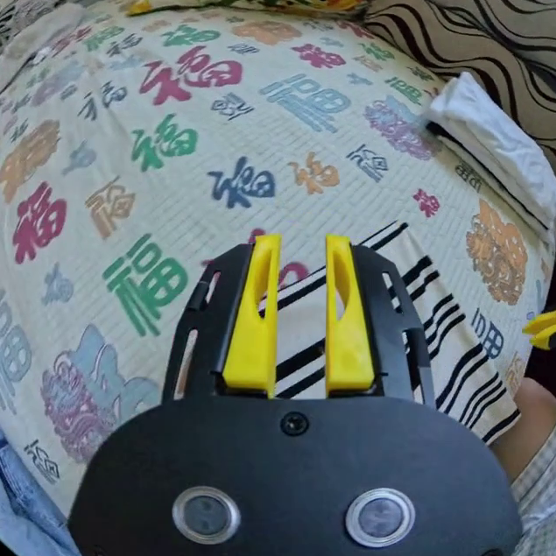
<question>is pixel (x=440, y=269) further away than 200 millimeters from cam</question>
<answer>yes</answer>
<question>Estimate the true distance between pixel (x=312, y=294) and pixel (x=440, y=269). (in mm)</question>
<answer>It's about 188 millimeters.</answer>
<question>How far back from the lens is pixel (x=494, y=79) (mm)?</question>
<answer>About 345 millimeters.</answer>
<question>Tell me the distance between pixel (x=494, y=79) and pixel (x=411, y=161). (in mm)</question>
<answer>Roughly 499 millimeters.</answer>
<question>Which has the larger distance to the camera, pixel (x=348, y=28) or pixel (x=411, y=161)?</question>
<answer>Pixel (x=348, y=28) is deeper.</answer>
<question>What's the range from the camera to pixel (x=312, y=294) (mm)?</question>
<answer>Roughly 267 millimeters.</answer>
